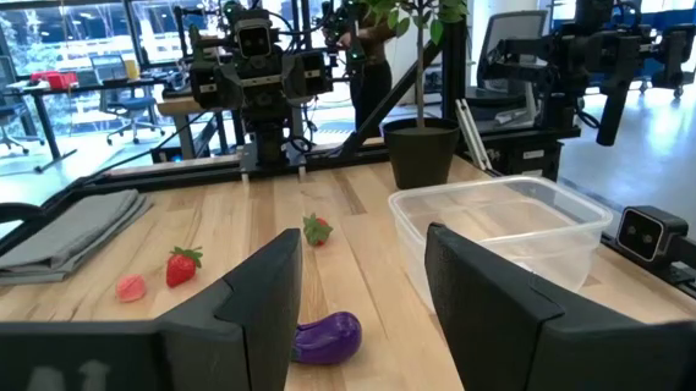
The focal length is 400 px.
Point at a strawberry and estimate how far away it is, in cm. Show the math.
Location: (186, 257)
Endpoints: (183, 281), (185, 249)
Size in the image = √((185 - 183)² + (281 - 249)²) = 32 px
Physical size ≈ 3.4 cm
Depth = focal length × physical size / size in the image = 400 × 3.4 / 32 = 42.5 cm
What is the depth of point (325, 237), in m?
0.489
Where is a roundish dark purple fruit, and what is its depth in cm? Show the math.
Location: (327, 340)
Endpoints: (327, 318), (327, 364)
Size in the image = 364 - 318 = 46 px
Physical size ≈ 3.4 cm
Depth = focal length × physical size / size in the image = 400 × 3.4 / 46 = 29.6 cm
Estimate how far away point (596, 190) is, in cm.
249.5
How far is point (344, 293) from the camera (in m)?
0.397
